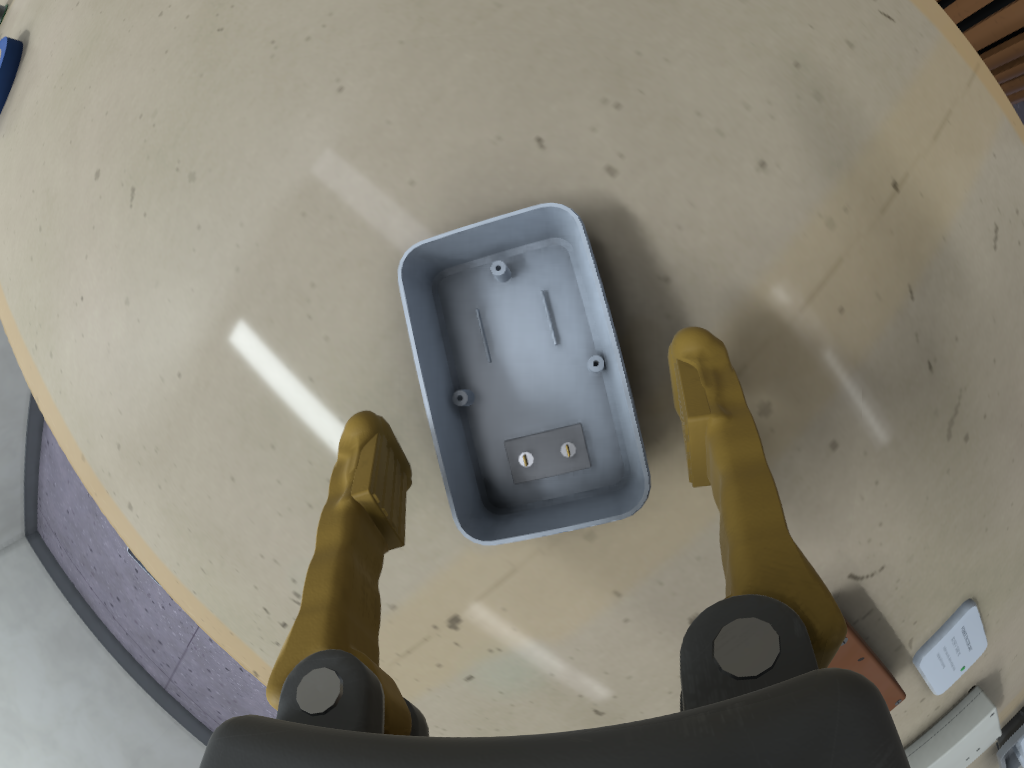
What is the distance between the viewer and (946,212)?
0.426ft

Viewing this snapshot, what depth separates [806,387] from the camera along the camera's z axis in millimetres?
156

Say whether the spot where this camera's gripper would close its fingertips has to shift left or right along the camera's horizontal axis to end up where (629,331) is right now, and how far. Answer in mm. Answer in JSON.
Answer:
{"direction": "right", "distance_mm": 38}

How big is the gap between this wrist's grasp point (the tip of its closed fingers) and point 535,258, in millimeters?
58

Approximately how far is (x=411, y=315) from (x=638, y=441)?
80 millimetres

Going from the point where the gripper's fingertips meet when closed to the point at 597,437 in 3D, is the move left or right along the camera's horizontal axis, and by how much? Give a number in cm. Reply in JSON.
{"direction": "right", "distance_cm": 2.4}

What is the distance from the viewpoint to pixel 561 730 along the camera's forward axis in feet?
0.679

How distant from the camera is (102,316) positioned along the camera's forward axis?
0.190 metres

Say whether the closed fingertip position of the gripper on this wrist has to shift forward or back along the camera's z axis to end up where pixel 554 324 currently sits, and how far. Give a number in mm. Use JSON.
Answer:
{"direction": "forward", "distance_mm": 20}

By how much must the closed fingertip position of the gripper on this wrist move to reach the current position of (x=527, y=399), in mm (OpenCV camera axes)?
(0, -3, 21)

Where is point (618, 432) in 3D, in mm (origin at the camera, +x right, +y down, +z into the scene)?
(37, 17, 150)

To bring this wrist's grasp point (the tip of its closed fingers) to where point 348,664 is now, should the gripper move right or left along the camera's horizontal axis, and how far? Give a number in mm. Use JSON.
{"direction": "left", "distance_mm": 32}

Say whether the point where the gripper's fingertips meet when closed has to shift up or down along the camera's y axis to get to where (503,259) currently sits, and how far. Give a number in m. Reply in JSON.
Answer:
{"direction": "up", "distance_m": 0.054}

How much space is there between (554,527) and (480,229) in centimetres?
9.6

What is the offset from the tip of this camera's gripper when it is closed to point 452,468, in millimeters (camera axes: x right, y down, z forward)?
(-25, 19, 4)

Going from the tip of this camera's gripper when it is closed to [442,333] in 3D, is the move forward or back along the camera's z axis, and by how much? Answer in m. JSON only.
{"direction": "forward", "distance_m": 0.025}

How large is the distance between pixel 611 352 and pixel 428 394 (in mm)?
58

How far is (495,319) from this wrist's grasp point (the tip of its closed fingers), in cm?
4.1

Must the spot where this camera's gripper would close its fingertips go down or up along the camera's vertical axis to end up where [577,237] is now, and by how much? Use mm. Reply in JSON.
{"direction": "up", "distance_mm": 55}

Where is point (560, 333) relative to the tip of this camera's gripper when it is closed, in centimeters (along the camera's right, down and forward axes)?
(1.1, -2.6, 1.9)
